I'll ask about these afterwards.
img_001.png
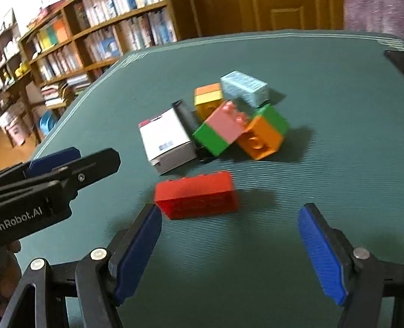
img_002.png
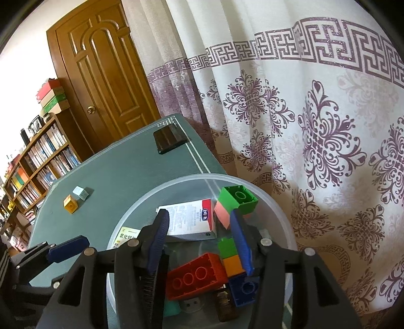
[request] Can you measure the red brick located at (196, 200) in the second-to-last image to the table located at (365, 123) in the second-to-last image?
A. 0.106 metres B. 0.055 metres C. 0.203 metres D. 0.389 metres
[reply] C
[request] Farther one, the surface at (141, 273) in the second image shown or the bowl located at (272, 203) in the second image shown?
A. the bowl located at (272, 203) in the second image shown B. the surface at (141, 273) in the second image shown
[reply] A
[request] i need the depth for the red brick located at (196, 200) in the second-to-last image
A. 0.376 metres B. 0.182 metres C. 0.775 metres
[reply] B
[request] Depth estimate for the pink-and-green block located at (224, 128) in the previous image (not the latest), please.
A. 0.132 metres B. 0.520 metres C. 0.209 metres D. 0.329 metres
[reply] C
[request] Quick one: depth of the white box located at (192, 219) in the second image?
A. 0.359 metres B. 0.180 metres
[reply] B
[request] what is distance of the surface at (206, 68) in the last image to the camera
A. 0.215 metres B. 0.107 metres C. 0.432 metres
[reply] C
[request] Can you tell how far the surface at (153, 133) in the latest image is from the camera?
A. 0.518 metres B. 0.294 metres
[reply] A
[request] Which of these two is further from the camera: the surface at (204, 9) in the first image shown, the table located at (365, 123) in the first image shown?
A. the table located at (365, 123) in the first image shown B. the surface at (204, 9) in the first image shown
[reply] B
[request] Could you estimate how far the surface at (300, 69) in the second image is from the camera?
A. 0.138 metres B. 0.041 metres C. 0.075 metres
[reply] A
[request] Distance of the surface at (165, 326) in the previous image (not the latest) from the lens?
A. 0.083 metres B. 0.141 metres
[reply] B
